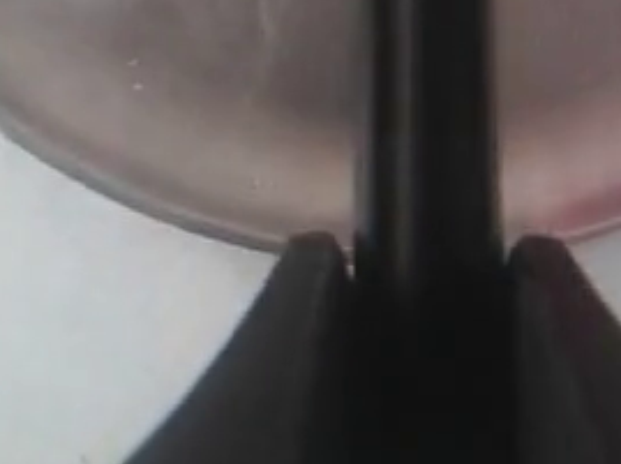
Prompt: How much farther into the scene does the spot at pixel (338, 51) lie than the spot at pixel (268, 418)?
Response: approx. 13.6 cm

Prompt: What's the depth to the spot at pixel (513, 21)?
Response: approx. 22.3 cm

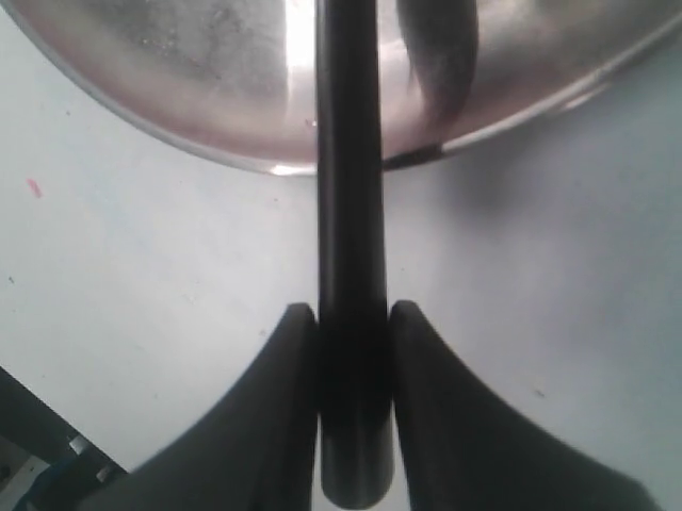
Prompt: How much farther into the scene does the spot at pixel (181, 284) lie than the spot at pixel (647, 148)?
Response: approx. 8.0 cm

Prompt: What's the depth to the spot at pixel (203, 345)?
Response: approx. 20.4 cm

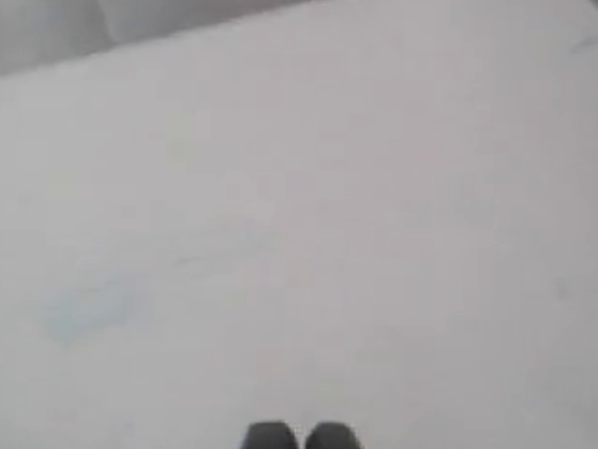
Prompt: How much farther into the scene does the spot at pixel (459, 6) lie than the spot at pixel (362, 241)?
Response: approx. 18.9 cm

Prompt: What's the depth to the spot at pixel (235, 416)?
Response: approx. 37.8 cm

